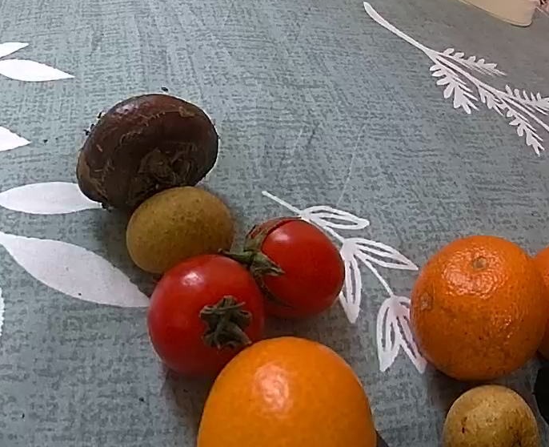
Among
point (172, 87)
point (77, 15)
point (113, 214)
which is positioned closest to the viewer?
point (113, 214)

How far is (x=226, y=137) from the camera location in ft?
0.605

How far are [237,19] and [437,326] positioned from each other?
0.651 feet

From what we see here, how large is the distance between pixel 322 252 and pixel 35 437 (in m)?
0.084

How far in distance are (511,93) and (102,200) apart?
24.5 centimetres

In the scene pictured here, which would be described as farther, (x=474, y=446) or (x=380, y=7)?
(x=380, y=7)

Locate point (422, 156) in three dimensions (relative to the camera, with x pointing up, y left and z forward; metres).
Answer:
(0.029, -0.063, 0.200)

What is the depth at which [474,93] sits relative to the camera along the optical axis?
0.249 m

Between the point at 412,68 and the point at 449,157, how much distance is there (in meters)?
0.073

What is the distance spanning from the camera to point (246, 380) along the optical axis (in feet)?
0.292

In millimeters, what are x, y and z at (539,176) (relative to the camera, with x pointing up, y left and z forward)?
(26, -129, 212)

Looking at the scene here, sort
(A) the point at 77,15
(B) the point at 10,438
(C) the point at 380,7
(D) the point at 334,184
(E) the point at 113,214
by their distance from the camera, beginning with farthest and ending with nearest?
(C) the point at 380,7, (A) the point at 77,15, (D) the point at 334,184, (E) the point at 113,214, (B) the point at 10,438

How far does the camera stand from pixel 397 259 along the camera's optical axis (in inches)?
6.24

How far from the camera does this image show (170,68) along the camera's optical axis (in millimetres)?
212

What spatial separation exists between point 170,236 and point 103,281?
0.086 ft

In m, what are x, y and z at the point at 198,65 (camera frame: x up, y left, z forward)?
(0.073, 0.031, 0.216)

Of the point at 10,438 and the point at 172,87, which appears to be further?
the point at 172,87

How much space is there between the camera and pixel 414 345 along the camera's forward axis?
138mm

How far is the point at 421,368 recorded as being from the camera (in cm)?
13.3

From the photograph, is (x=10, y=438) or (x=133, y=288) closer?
(x=10, y=438)

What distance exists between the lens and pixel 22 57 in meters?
0.206

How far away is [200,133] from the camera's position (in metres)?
0.139

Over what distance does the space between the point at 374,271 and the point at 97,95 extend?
0.425 feet
